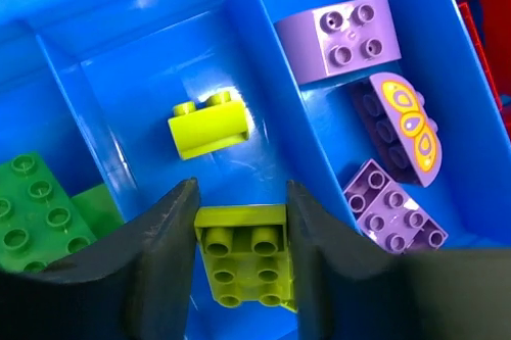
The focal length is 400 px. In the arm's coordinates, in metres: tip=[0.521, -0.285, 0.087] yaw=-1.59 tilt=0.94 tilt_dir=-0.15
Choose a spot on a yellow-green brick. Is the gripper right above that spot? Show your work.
Yellow-green brick: at (210, 129)
Spot straight below the gripper: (226, 182)
Error right in the image ≈ -0.010 m
Error up in the image ≈ 0.024 m
Image right, in the arm's axes = (cos(yaw), sin(yaw)) = (cos(-1.59), sin(-1.59)) = (-0.019, -1.000)
Image up, in the arm's axes = (-sin(yaw), cos(yaw)) = (1.000, -0.019)
Move = error right × image right + error up × image up = -0.010 × (-0.019, -1.000) + 0.024 × (1.000, -0.019) = (0.024, 0.010) m
Target = tip + move = (0.521, -0.285) + (0.024, 0.010) = (0.545, -0.275) m
Length of the move = √(0.024² + 0.010²) = 0.026 m
Lined up (within 0.02 m)? 0.026 ≥ 0.02, so no
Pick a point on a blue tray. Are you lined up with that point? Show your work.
Blue tray: at (66, 62)
Spot straight below the gripper: (226, 182)
Error right in the image ≈ -0.068 m
Error up in the image ≈ 0.052 m
Image right, in the arm's axes = (cos(yaw), sin(yaw)) = (cos(-1.59), sin(-1.59)) = (-0.019, -1.000)
Image up, in the arm's axes = (-sin(yaw), cos(yaw)) = (1.000, -0.019)
Move = error right × image right + error up × image up = -0.068 × (-0.019, -1.000) + 0.052 × (1.000, -0.019) = (0.053, 0.067) m
Target = tip + move = (0.521, -0.285) + (0.053, 0.067) = (0.574, -0.218) m
Length of the move = √(0.053² + 0.067²) = 0.085 m
Lined up (within 0.02 m)? 0.085 ≥ 0.02, so no
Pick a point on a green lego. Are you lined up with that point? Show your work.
Green lego: at (243, 243)
Spot straight below the gripper: (226, 182)
Error right in the image ≈ -0.002 m
Error up in the image ≈ -0.017 m
Image right, in the arm's axes = (cos(yaw), sin(yaw)) = (cos(-1.59), sin(-1.59)) = (-0.019, -1.000)
Image up, in the arm's axes = (-sin(yaw), cos(yaw)) = (1.000, -0.019)
Move = error right × image right + error up × image up = -0.002 × (-0.019, -1.000) + (-0.017) × (1.000, -0.019) = (-0.017, 0.002) m
Target = tip + move = (0.521, -0.285) + (-0.017, 0.002) = (0.504, -0.283) m
Length of the move = √((-0.017)² + 0.002²) = 0.017 m
Lined up (within 0.02 m)? 0.017 < 0.02, so yes
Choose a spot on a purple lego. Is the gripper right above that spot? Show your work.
Purple lego: at (345, 37)
Spot straight below the gripper: (226, 182)
Error right in the image ≈ 0.052 m
Error up in the image ≈ 0.067 m
Image right, in the arm's axes = (cos(yaw), sin(yaw)) = (cos(-1.59), sin(-1.59)) = (-0.019, -1.000)
Image up, in the arm's axes = (-sin(yaw), cos(yaw)) = (1.000, -0.019)
Move = error right × image right + error up × image up = 0.052 × (-0.019, -1.000) + 0.067 × (1.000, -0.019) = (0.066, -0.053) m
Target = tip + move = (0.521, -0.285) + (0.066, -0.053) = (0.587, -0.338) m
Length of the move = √(0.066² + (-0.053)²) = 0.085 m
Lined up (within 0.02 m)? 0.085 ≥ 0.02, so no
